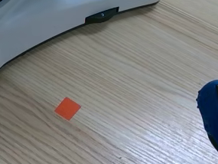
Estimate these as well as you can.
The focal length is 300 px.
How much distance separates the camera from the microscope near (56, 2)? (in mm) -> 292 mm
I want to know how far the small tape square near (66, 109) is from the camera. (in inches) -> 11.8 in
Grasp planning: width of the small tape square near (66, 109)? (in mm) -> 19 mm
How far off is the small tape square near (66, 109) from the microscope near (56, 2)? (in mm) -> 106 mm
